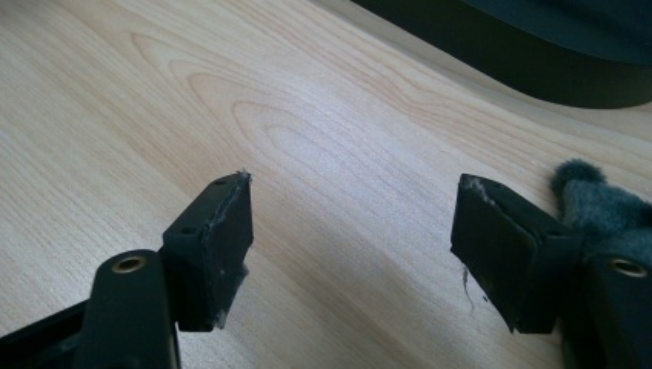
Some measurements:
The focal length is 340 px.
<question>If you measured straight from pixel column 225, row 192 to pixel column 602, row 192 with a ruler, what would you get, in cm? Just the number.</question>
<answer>13.3</answer>
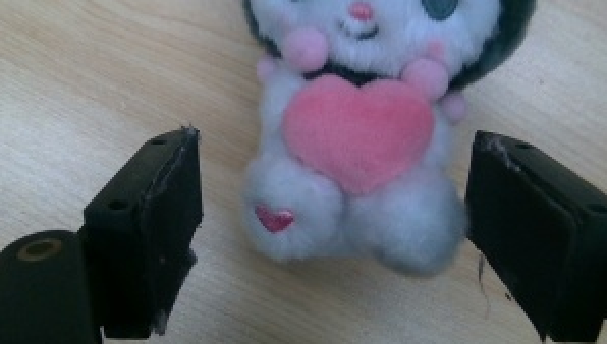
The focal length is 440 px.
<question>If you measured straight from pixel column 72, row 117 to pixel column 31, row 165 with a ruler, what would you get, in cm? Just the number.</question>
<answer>2.0</answer>
